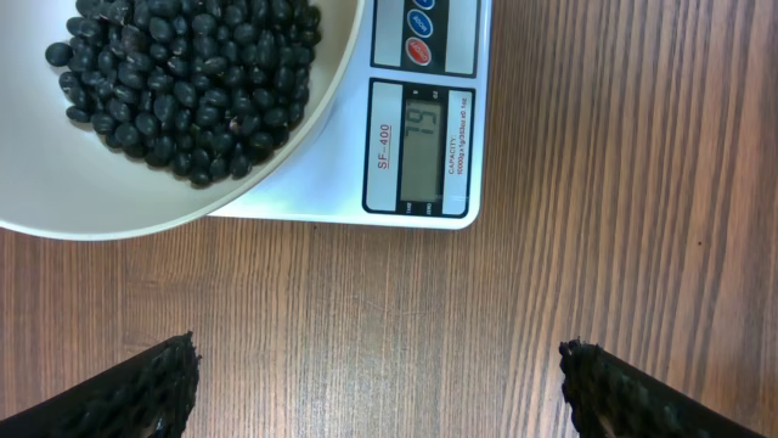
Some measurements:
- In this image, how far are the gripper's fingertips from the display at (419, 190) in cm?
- Something like 11.9cm.
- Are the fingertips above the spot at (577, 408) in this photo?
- Yes.
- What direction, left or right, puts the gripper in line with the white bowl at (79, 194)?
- For the white bowl, it's left.
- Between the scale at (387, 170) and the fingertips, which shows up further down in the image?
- The fingertips are further down in the image.
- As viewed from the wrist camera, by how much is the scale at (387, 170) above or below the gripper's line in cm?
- Just 0.6cm up.
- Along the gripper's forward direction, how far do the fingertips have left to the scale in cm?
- The scale is 12.0cm ahead.
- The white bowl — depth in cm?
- Depth: 14.9cm.
